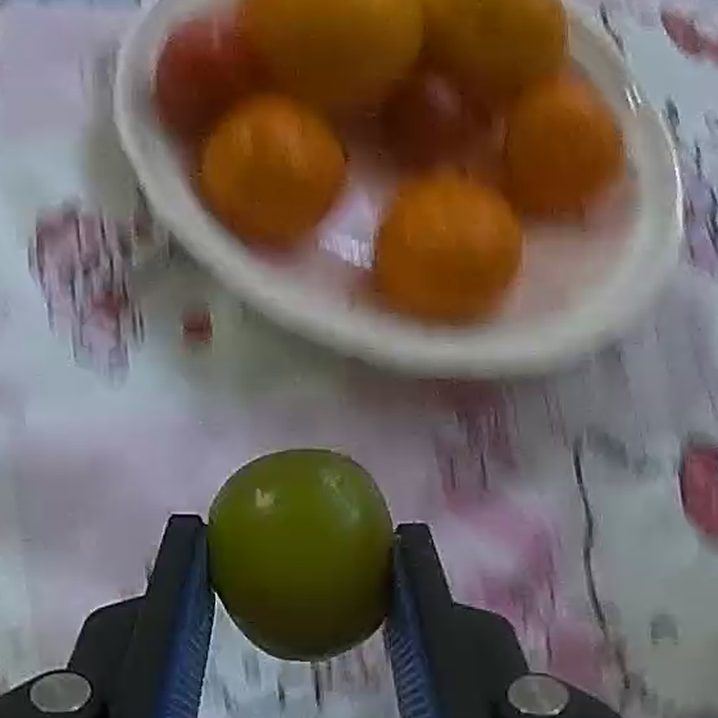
If detections are sorted by top-left-origin y in ascending order, which comes first, the green fruit at <300, 531> or the small orange at <450, 241>?
A: the green fruit
B: the small orange
B
If the green fruit at <300, 531> stays put and the small orange at <450, 241> is nudged so they separate, which way is the small orange at <450, 241> nudged, right or left, as the camera sees it?
A: right
B: left
A
If someone named the wrong side of the green fruit at <300, 531> for the small orange at <450, 241> from the camera's view, which side would a correction say: right or left?
A: right
B: left
A
If the photo were a map with north at the top, would the small orange at <450, 241> be south of the green fruit at <300, 531>?
A: yes
B: no
B
